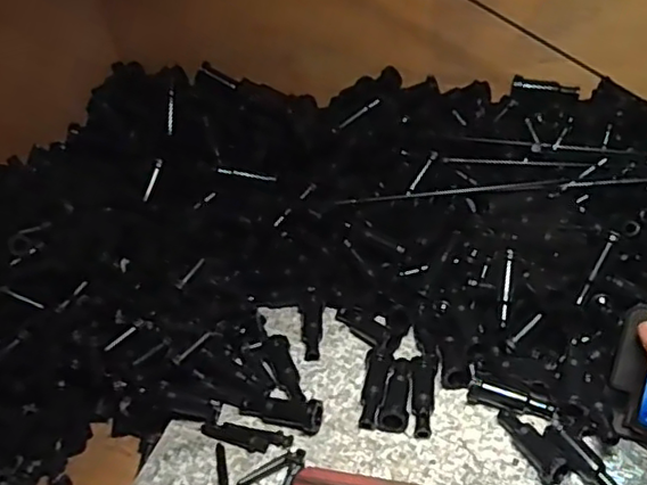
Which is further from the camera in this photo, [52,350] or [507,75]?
[507,75]

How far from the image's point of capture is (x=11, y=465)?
556 millimetres

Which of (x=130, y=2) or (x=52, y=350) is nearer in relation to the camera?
(x=52, y=350)

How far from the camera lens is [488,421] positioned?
519mm

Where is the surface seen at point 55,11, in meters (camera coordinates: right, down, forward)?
(-0.287, -0.248, 0.761)

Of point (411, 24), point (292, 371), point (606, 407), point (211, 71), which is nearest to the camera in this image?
point (606, 407)

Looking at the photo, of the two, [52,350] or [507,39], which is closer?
[52,350]

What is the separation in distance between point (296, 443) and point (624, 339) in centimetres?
25.6

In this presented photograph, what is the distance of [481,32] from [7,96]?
0.509 meters

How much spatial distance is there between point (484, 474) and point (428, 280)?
0.610ft

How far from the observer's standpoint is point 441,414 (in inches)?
20.95

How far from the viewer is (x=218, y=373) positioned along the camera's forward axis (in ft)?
1.841

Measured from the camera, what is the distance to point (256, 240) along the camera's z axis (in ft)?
2.205

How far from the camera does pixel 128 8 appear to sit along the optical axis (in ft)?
2.689

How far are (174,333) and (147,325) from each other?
0.96 inches

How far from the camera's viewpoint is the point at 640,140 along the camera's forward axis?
633mm

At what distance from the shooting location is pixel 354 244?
0.647 meters

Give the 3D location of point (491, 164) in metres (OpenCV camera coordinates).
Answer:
(0.157, -0.073, 0.628)

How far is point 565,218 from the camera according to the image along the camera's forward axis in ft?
1.898

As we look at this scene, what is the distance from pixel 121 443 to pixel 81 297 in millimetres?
130

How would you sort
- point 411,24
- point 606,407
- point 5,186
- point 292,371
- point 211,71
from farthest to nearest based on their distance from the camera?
1. point 211,71
2. point 411,24
3. point 5,186
4. point 292,371
5. point 606,407

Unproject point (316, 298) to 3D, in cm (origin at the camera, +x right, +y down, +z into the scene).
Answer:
(-0.6, 5.2, 62.4)

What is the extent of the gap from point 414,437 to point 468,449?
0.042 m
